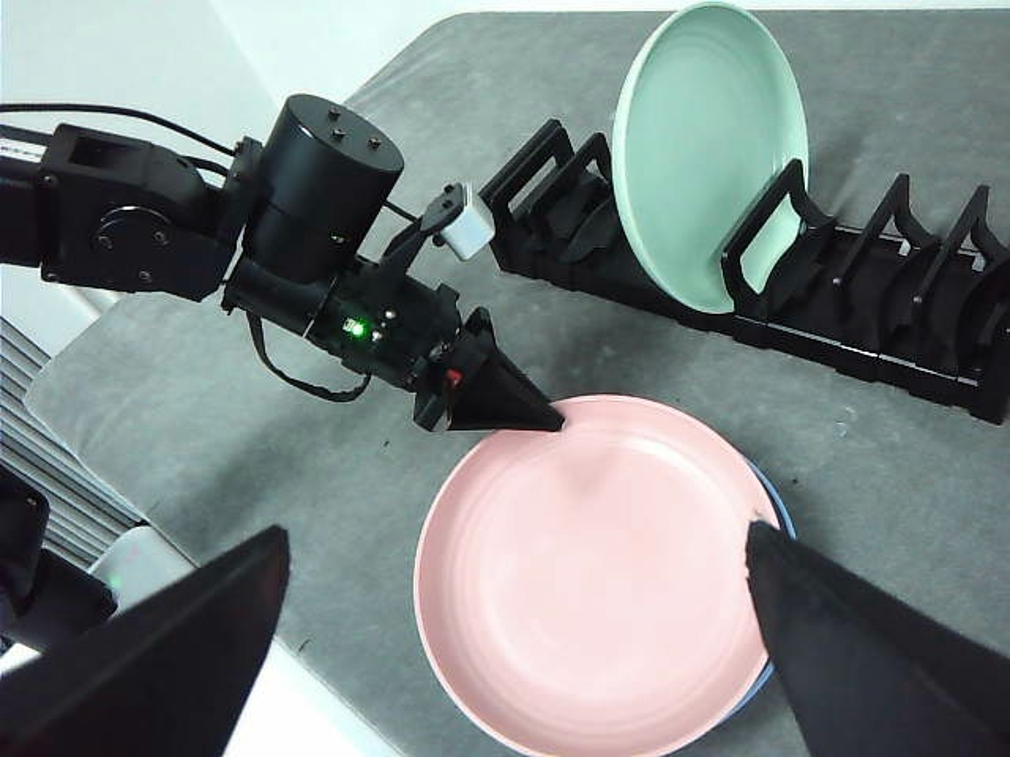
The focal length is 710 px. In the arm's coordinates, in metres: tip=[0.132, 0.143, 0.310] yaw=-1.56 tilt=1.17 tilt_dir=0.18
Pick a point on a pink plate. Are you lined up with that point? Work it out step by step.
Pink plate: at (592, 592)
Going straight down, the gripper lands: below the picture
Error right in the picture ≈ -0.064 m
Error up in the picture ≈ 0.137 m
Picture right, in the arm's axes = (cos(yaw), sin(yaw)) = (cos(-1.56), sin(-1.56)) = (0.011, -1.000)
Picture up, in the arm's axes = (-sin(yaw), cos(yaw)) = (1.000, 0.011)
Move = error right × picture right + error up × picture up = -0.064 × (0.011, -1.000) + 0.137 × (1.000, 0.011) = (0.136, 0.066) m
Goal = tip + move = (0.132, 0.143) + (0.136, 0.066) = (0.268, 0.209) m
Distance to move = √(0.136² + 0.066²) = 0.151 m
Lined up (within 0.02 m)? 0.151 ≥ 0.02, so no
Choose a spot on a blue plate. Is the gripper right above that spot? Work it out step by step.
Blue plate: at (780, 508)
Going straight down, the gripper lands: below the picture
Error right in the picture ≈ 0.052 m
Error up in the picture ≈ 0.161 m
Picture right, in the arm's axes = (cos(yaw), sin(yaw)) = (cos(-1.56), sin(-1.56)) = (0.011, -1.000)
Picture up, in the arm's axes = (-sin(yaw), cos(yaw)) = (1.000, 0.011)
Move = error right × picture right + error up × picture up = 0.052 × (0.011, -1.000) + 0.161 × (1.000, 0.011) = (0.162, -0.050) m
Goal = tip + move = (0.132, 0.143) + (0.162, -0.050) = (0.294, 0.093) m
Distance to move = √(0.162² + (-0.050)²) = 0.170 m
Lined up (within 0.02 m)? 0.170 ≥ 0.02, so no
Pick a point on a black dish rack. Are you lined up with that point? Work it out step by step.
Black dish rack: at (931, 338)
Going straight down, the gripper lands: below the picture
Error right in the picture ≈ 0.165 m
Error up in the picture ≈ 0.259 m
Picture right, in the arm's axes = (cos(yaw), sin(yaw)) = (cos(-1.56), sin(-1.56)) = (0.011, -1.000)
Picture up, in the arm's axes = (-sin(yaw), cos(yaw)) = (1.000, 0.011)
Move = error right × picture right + error up × picture up = 0.165 × (0.011, -1.000) + 0.259 × (1.000, 0.011) = (0.261, -0.162) m
Goal = tip + move = (0.132, 0.143) + (0.261, -0.162) = (0.393, -0.019) m
Distance to move = √(0.261² + (-0.162)²) = 0.307 m
Lined up (within 0.02 m)? 0.307 ≥ 0.02, so no
